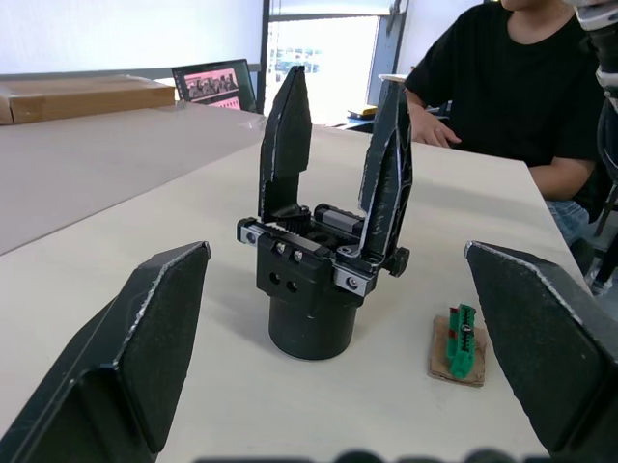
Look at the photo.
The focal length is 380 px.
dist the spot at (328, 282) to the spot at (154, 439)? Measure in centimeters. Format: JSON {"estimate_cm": 10.6}
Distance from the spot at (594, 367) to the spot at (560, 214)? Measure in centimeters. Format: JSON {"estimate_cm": 92.4}
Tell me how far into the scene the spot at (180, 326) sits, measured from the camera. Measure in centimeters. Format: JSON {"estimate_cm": 7.9}
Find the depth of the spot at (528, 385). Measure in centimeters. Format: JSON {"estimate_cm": 7.5}
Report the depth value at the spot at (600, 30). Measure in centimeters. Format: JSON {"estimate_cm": 27.8}
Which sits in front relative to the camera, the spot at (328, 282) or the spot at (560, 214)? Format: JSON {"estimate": "spot at (328, 282)"}
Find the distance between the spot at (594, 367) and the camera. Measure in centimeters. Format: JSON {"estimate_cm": 6.0}
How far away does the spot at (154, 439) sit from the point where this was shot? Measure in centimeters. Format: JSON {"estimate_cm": 6.7}
